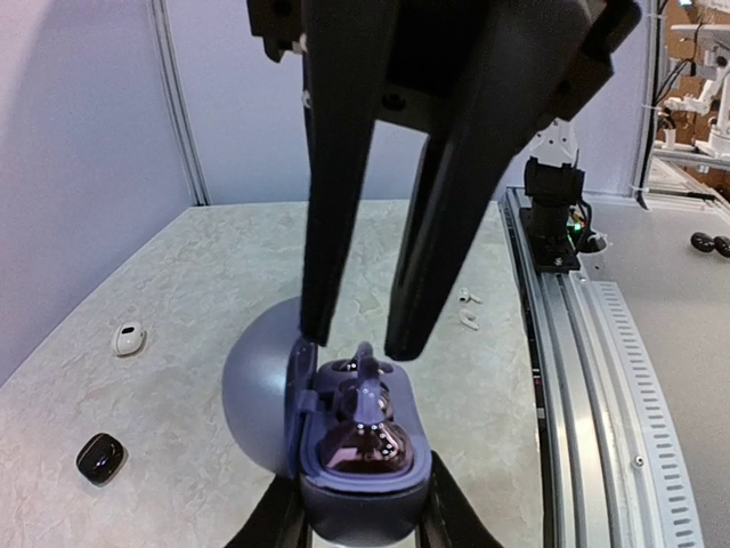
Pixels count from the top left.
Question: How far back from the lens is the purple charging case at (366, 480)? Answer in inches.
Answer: 2.4 inches.

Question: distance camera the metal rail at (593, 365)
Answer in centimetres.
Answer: 35.2 centimetres.

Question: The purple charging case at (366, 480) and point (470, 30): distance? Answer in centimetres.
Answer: 9.9 centimetres.

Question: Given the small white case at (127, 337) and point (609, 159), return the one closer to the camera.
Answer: The small white case at (127, 337).

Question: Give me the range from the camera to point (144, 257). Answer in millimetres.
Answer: 676 millimetres.

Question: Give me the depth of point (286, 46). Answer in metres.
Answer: 0.111 metres.

